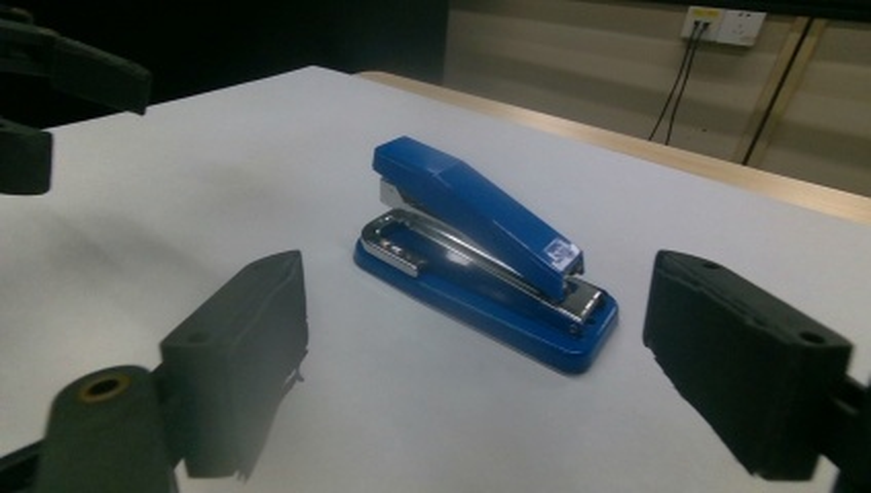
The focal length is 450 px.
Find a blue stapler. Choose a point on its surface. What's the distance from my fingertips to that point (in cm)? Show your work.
Where the fingertips would meet: at (469, 280), depth ≈ 11.2 cm
Blue stapler: at (459, 245), depth ≈ 21.2 cm
Ahead = object depth − fingertip depth = 21.2 − 11.2 = 10.0 cm
Right of the fingertips ≈ 0.3 cm
Down from the fingertips ≈ -0.9 cm
Distance = √(ahead² + right² + down²) = √(10.0² + 0.3² + (-0.9)²) = 10.0 cm
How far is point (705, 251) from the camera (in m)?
0.252
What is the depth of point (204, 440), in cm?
6.6
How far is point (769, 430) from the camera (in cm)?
6.5
